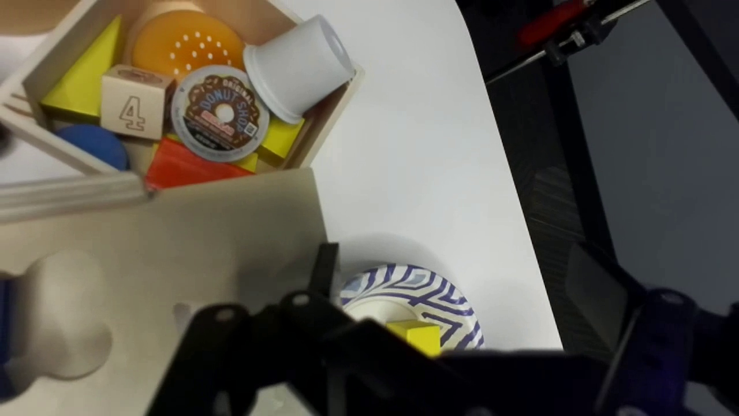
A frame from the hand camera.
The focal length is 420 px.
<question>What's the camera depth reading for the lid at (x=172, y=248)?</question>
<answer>Approx. 0.139 meters.</answer>
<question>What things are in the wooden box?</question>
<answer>Coffee pods, a numbered wooden block, colored blocks, an orange round object with white dots, and a blue rounded piece.</answer>
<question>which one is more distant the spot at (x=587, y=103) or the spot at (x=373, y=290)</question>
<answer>The spot at (x=587, y=103).</answer>
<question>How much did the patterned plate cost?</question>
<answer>Can't tell from the photo.</answer>
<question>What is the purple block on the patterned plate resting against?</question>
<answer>The block on the patterned plate is yellow, not purple.</answer>
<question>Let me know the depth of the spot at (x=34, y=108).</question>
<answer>Approx. 0.194 meters.</answer>
